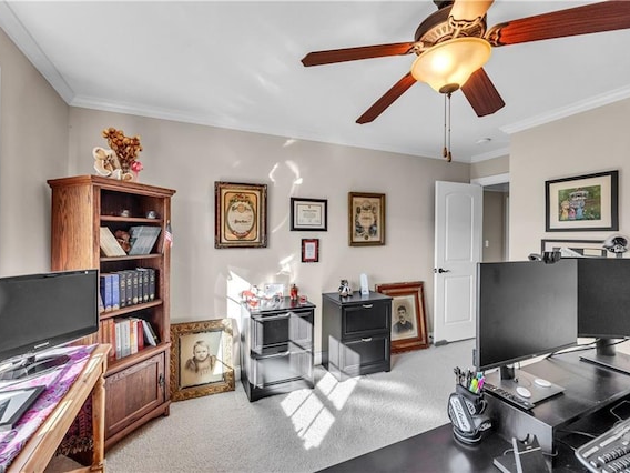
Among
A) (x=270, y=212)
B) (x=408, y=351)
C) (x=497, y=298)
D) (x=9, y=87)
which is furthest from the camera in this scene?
(x=408, y=351)

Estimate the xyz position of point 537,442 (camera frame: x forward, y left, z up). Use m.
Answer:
(0.89, -0.66, -0.61)

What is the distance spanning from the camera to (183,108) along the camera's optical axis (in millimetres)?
2544

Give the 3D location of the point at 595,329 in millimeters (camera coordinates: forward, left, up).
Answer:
(1394, -1281, -425)

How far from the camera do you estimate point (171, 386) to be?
2472 mm

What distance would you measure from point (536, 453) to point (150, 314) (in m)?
2.54

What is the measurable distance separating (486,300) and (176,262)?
8.12 feet

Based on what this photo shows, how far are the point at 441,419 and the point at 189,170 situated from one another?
302cm

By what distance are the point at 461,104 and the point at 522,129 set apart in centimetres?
95

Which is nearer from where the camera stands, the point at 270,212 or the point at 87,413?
the point at 87,413

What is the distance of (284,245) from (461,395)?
230 centimetres

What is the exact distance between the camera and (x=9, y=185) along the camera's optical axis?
1522mm

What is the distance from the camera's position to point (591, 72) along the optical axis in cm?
215

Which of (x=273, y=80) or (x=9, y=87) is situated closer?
(x=9, y=87)

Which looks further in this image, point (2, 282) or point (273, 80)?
point (273, 80)

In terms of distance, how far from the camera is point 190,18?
150 centimetres

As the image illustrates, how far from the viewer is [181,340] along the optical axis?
2.59 meters

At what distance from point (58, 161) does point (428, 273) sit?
4084mm

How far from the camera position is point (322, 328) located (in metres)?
3.30

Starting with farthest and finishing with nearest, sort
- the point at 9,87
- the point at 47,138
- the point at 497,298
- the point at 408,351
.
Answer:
the point at 408,351
the point at 47,138
the point at 9,87
the point at 497,298

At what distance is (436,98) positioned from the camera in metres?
2.44

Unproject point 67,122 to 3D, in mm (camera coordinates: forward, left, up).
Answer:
(2259, 2002, 916)

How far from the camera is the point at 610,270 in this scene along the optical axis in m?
1.38
